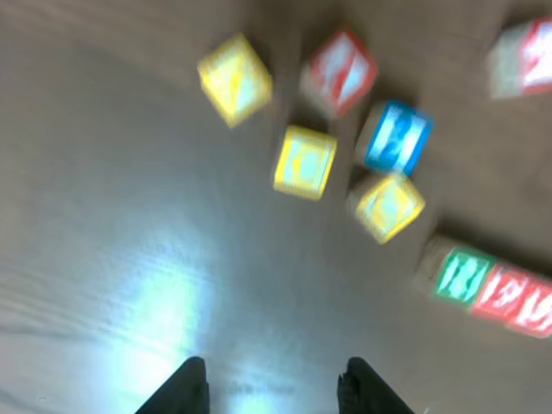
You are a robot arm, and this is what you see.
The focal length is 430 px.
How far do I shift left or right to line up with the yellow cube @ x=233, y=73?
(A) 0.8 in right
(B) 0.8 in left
B

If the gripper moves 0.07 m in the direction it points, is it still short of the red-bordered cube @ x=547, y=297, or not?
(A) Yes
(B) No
A

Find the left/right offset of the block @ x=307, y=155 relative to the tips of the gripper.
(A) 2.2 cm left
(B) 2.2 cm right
B

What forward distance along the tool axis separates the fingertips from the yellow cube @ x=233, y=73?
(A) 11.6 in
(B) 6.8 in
B

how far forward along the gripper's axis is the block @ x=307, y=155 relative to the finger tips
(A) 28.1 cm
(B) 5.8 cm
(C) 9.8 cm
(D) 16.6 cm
D

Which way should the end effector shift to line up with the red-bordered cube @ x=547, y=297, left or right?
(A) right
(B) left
A

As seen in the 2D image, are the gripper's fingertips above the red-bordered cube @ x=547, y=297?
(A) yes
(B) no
B

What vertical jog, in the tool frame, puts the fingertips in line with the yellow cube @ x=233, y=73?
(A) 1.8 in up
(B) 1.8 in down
A

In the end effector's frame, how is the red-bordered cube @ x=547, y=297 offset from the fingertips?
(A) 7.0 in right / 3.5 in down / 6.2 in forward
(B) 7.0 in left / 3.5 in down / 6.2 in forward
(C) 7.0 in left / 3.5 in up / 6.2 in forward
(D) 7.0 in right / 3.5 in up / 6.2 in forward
A

